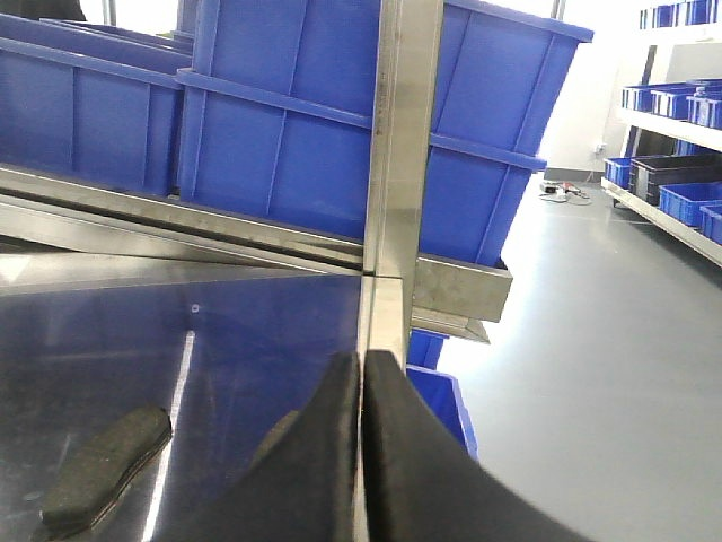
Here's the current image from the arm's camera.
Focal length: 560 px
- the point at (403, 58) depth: 59 centimeters
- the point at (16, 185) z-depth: 70 centimeters
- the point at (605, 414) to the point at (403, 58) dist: 177 centimeters
